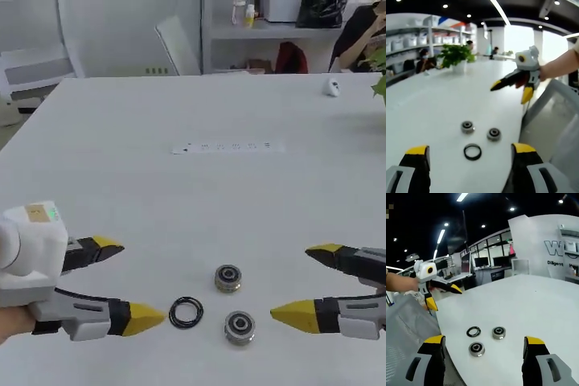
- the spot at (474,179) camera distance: 15.4cm.
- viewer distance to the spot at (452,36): 277.4cm.
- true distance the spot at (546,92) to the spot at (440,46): 315.6cm.
